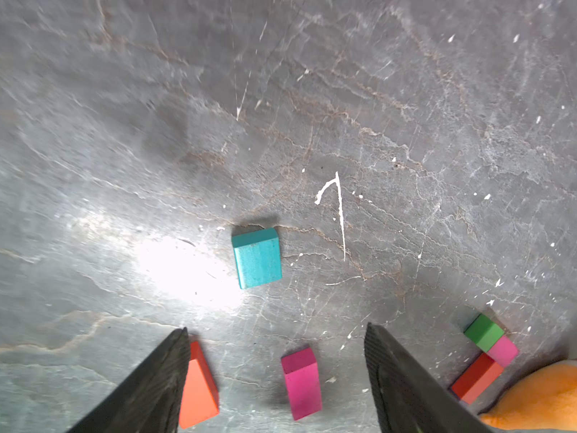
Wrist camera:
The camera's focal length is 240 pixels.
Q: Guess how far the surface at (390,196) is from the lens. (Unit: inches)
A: About 7.4 inches
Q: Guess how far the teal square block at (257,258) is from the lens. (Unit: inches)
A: About 6.1 inches
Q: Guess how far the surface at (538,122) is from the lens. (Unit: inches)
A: About 8.2 inches
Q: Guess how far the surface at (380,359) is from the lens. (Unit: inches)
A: About 3.4 inches
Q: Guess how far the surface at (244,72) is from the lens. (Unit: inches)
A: About 5.1 inches
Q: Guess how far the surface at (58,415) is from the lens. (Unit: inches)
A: About 6.6 inches
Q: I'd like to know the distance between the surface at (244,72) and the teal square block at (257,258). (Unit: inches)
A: About 4.0 inches
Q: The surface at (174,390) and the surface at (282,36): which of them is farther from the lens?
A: The surface at (282,36)
